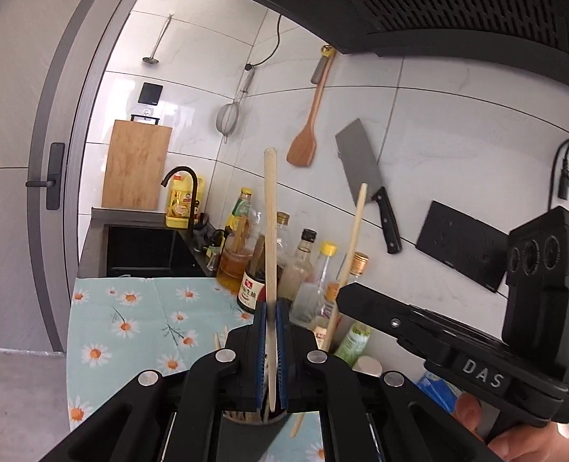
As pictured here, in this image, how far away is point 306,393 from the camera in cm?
6.4

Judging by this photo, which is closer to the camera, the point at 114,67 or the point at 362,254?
the point at 362,254

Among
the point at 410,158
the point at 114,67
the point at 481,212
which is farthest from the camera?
the point at 114,67

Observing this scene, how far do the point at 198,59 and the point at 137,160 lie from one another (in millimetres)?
506

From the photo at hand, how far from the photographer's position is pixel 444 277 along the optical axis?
1.140 feet

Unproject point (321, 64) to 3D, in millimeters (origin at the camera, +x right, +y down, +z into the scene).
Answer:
(102, -448, 554)

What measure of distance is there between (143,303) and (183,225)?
55.3 cm

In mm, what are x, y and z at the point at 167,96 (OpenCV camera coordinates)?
(-465, -558, 826)

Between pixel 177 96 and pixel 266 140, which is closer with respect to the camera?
pixel 266 140

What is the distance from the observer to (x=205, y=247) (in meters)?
0.855

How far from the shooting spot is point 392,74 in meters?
0.425

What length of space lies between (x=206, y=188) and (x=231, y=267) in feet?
1.849

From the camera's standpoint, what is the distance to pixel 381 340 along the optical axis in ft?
1.387

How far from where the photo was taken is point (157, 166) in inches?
35.57

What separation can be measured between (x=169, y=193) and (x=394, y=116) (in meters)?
0.904

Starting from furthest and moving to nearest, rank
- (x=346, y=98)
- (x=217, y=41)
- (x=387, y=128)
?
(x=217, y=41) → (x=346, y=98) → (x=387, y=128)

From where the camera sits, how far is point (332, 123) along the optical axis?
55.9 centimetres

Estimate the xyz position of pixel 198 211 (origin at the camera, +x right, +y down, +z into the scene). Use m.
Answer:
(-0.373, -0.088, 1.041)

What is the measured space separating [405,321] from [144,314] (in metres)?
0.517

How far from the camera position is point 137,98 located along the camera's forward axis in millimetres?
754

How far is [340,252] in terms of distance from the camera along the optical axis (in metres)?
0.522

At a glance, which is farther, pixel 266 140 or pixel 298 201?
pixel 266 140
